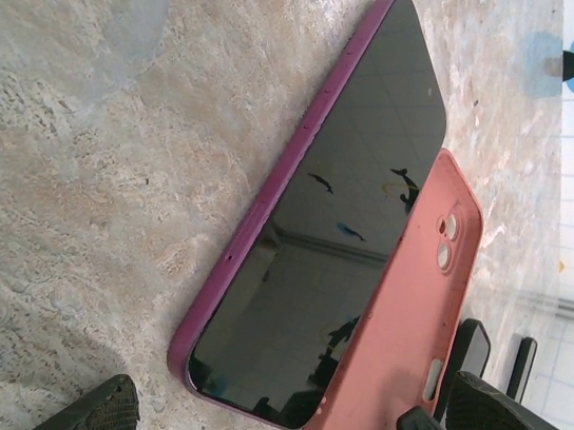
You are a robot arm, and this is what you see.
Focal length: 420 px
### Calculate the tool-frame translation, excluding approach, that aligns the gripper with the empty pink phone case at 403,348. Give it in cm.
Right 5.6 centimetres and down 6.1 centimetres.

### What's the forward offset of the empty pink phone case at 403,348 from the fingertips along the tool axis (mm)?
89 millimetres.

